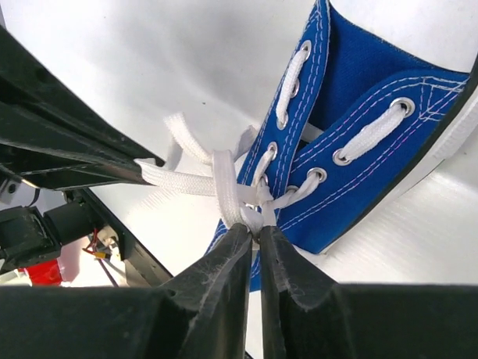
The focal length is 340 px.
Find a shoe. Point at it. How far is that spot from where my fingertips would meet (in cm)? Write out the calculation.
Where the fingertips would meet: at (254, 228), depth ~ 14.9 cm
Shoe: at (395, 77), depth ~ 13.4 cm
Ahead = object depth - fingertip depth = 13.4 - 14.9 = -1.5 cm
Right of the fingertips ~ 5.7 cm
Down from the fingertips ~ -6.2 cm
Total distance = sqrt(ahead**2 + right**2 + down**2) = sqrt((-1.5)**2 + 5.7**2 + (-6.2)**2) = 8.6 cm
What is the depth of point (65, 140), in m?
0.175
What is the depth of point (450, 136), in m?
0.150
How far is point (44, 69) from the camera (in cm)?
17.1
